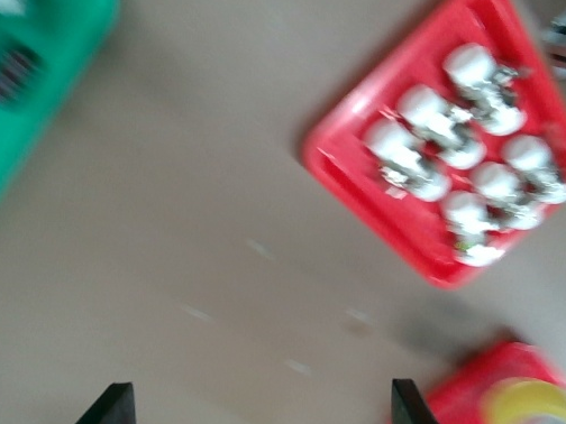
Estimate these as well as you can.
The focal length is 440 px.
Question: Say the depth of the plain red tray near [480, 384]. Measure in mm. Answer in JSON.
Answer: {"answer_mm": 738}

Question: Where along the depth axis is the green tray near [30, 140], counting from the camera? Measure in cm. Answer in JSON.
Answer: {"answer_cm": 39.8}

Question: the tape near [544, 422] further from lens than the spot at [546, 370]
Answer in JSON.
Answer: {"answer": false}

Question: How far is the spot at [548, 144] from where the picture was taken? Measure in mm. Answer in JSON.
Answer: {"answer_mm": 528}

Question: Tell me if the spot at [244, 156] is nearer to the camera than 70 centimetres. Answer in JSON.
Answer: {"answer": true}

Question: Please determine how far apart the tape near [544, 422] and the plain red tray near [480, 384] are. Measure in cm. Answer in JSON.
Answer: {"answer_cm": 19.1}

